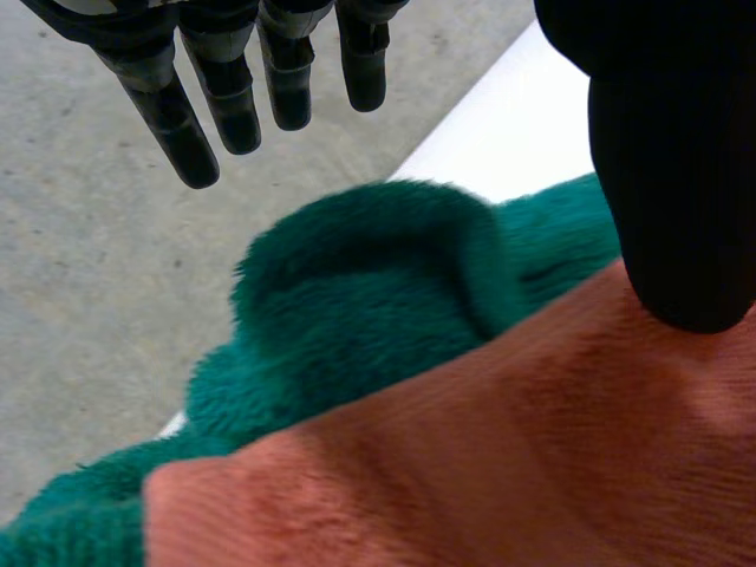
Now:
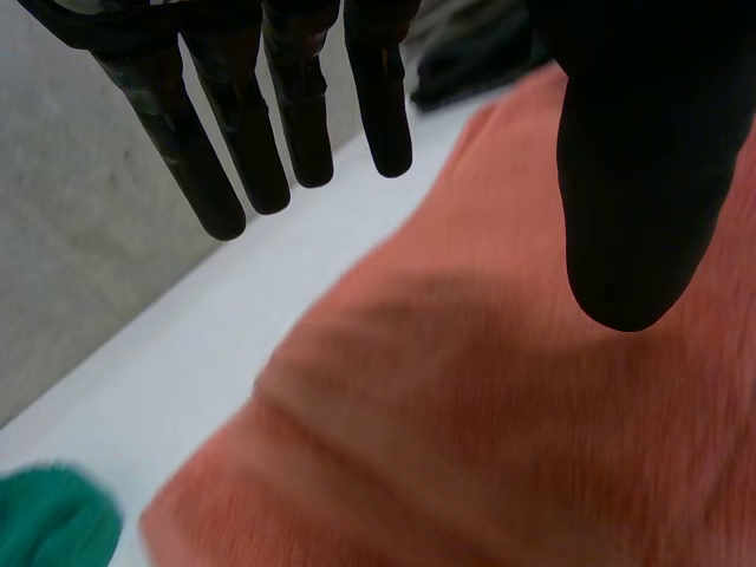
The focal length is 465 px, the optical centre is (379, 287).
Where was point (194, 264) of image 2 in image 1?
[425, 132]
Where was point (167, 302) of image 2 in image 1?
[416, 163]
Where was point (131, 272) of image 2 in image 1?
[367, 142]
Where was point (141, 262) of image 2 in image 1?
[375, 131]
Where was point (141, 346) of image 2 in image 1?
hidden
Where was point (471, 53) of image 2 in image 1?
out of view
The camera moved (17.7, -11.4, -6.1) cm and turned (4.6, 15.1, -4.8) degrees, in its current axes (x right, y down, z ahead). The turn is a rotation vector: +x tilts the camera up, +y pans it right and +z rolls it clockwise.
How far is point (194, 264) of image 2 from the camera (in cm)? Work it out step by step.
In image 1: (425, 132)
Lens distortion: small
With the camera's turn undone = (425, 132) rotated by (-4.6, -15.1, 4.8) degrees = (313, 171)
Parallax in x = 313 - 194 = 119 px
Pixels from centre = 313 - 379 = -66 px
Depth = (focal length * move right - pixels from centre * move ahead) / parallax = (465 * 17.7 - (-66) * (-6.1)) / 119 = (8230.5 - 402.6) / 119 = 7827.9 / 119 = 65.8 cm
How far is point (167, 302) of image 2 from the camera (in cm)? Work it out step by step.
In image 1: (416, 163)
Lens distortion: small
With the camera's turn undone = (416, 163) rotated by (-4.6, -15.1, 4.8) degrees = (302, 200)
Parallax in x = 302 - 167 = 135 px
Pixels from centre = 302 - 379 = -77 px
Depth = (focal length * move right - pixels from centre * move ahead) / parallax = (465 * 17.7 - (-77) * (-6.1)) / 135 = (8230.5 - 469.7) / 135 = 7760.8 / 135 = 57.5 cm
